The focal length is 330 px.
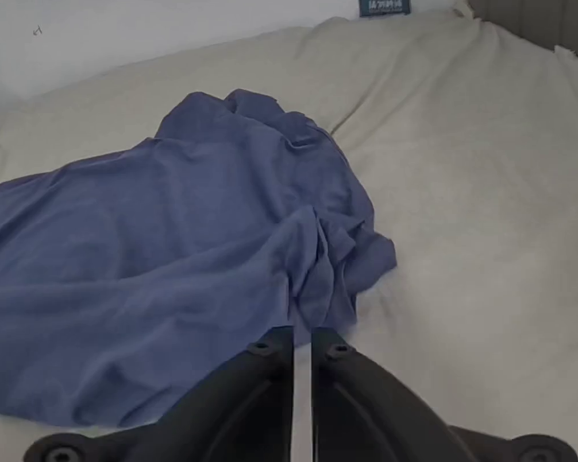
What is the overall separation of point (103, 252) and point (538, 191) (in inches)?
16.29

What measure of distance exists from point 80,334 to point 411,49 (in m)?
0.646

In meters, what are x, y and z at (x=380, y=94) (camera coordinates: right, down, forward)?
(0.123, -0.180, 0.397)

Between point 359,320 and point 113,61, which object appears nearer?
point 359,320

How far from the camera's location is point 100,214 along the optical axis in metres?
0.326

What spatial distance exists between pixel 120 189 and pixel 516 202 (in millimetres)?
415

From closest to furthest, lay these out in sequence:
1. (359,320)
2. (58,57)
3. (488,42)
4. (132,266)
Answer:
(359,320) < (132,266) < (488,42) < (58,57)

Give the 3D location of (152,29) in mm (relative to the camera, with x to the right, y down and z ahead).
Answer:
(-481, -675, 913)

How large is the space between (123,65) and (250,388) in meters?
1.269

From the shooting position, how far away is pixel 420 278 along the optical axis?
0.221 metres

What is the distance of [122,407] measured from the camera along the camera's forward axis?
16.1 cm

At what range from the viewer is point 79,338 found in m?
0.218

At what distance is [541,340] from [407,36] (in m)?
0.666

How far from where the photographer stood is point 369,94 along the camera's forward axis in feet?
1.305

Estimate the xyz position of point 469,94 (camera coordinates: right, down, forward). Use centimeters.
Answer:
(24.2, -17.6, 36.5)

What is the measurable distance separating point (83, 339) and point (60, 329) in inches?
1.16

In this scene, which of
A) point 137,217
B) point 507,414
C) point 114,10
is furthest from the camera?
point 114,10

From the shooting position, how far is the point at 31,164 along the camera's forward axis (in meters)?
0.475

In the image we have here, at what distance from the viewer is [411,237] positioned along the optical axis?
0.245 meters

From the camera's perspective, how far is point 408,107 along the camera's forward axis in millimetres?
363

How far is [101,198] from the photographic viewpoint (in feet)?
1.139

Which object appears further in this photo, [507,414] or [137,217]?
[137,217]

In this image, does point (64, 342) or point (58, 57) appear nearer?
point (64, 342)
